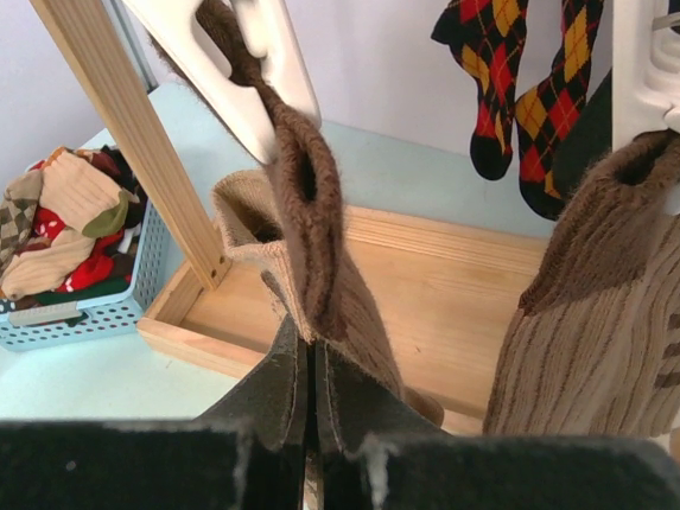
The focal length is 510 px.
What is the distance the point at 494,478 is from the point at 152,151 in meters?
0.51

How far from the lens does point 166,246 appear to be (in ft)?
2.20

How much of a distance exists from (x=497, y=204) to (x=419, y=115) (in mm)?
174

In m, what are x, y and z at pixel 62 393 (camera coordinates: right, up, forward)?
(-0.320, -0.159, 0.568)

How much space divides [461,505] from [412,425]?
0.04 metres

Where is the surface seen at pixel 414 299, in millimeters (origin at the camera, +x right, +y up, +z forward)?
(84, -51, 587)

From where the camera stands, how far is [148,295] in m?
0.59

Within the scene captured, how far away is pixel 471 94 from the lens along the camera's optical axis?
0.67 m

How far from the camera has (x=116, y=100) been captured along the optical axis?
43.2cm

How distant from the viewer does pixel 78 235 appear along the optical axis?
22.70 inches

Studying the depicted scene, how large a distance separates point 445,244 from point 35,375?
0.51 m

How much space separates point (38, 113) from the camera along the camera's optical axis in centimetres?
88.7

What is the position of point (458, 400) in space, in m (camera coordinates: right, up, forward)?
(0.116, -0.143, 0.504)

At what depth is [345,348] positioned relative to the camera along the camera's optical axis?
11.3cm

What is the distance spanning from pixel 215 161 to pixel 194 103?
19.3 cm

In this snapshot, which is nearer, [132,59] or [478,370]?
[478,370]

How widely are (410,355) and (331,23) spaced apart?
46.3cm

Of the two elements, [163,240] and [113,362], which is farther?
[163,240]

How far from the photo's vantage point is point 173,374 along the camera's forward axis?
1.856ft

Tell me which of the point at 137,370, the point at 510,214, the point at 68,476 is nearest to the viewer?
the point at 68,476

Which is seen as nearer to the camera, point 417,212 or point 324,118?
point 417,212

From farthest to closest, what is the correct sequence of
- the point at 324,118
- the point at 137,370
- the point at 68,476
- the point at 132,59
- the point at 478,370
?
the point at 132,59 → the point at 324,118 → the point at 137,370 → the point at 478,370 → the point at 68,476

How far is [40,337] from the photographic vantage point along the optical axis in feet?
1.95
